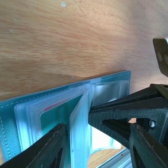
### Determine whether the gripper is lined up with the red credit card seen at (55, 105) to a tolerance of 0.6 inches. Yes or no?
no

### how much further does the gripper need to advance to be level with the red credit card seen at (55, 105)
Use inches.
approx. 0.8 inches

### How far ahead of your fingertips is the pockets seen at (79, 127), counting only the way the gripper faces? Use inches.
approx. 0.9 inches

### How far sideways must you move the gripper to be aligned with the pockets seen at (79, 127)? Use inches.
0.7 inches to the left

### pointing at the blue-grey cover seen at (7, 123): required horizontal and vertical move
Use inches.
2.6 inches to the left, then 0.1 inches up

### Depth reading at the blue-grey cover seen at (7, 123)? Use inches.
approx. 3.8 inches

